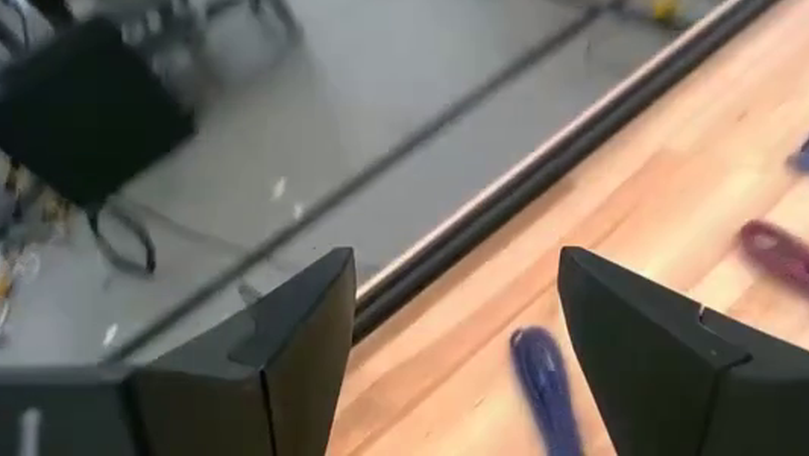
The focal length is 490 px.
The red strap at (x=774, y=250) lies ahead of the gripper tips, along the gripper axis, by 19.3cm.
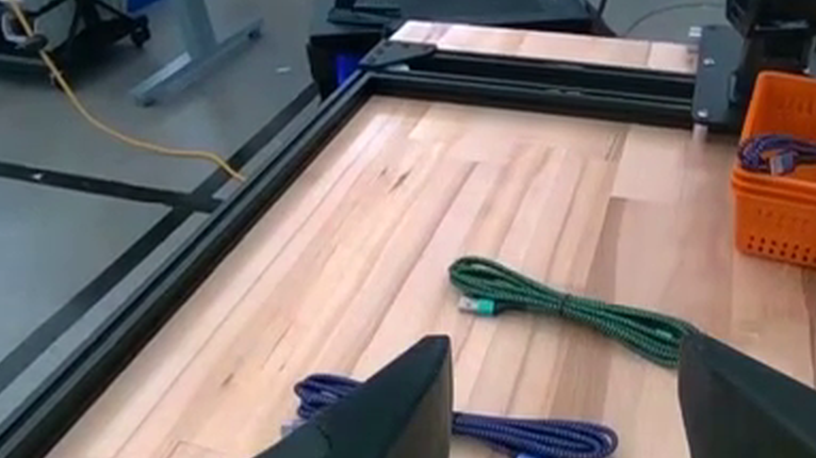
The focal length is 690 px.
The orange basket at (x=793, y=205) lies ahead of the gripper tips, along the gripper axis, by 32.7cm.
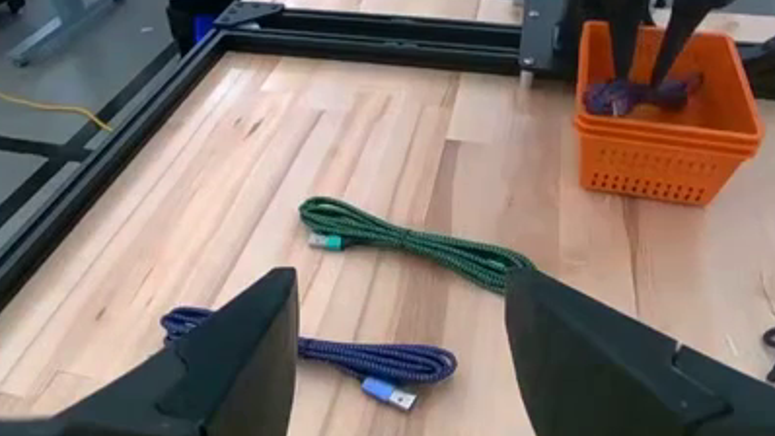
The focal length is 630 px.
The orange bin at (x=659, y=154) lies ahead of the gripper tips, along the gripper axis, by 32.1cm.
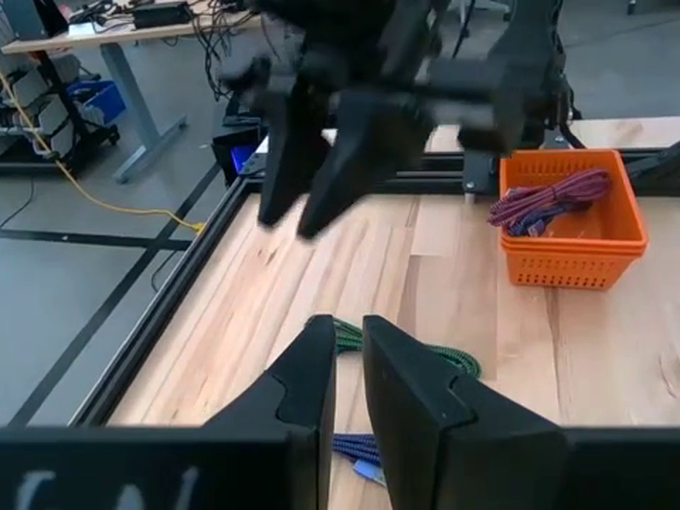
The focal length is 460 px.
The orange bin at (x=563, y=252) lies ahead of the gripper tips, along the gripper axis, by 28.6cm.
